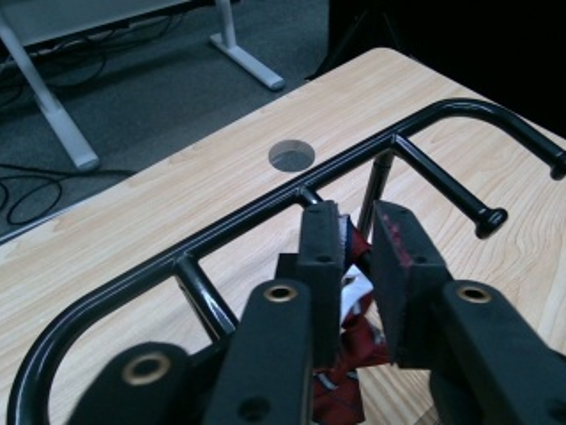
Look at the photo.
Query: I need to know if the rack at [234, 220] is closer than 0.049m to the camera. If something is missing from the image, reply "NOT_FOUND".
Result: no
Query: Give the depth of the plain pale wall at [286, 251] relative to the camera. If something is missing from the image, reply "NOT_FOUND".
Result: NOT_FOUND
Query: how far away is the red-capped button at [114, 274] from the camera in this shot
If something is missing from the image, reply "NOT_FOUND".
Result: NOT_FOUND
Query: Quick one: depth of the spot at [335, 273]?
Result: roughly 0.077m
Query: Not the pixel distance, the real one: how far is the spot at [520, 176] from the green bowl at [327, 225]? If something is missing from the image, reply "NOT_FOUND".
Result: NOT_FOUND
